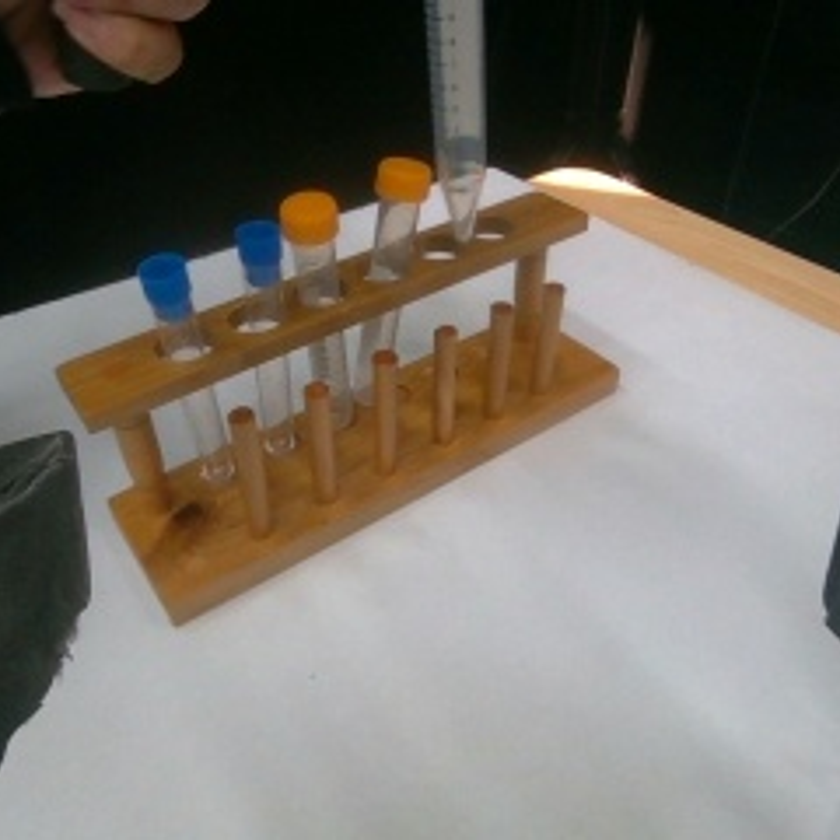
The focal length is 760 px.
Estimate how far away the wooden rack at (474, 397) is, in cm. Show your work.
Real size ≈ 20.6 cm
Edges: (116, 495), (559, 320)
Apparent size = sqrt((559 - 116)^2 + (495 - 320)^2) = 476 px
Depth = focal length * real size / apparent size = 760 * 20.6 / 476 = 32.9 cm
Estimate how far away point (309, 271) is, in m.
0.288
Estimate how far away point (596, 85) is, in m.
1.455
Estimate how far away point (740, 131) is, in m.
1.368
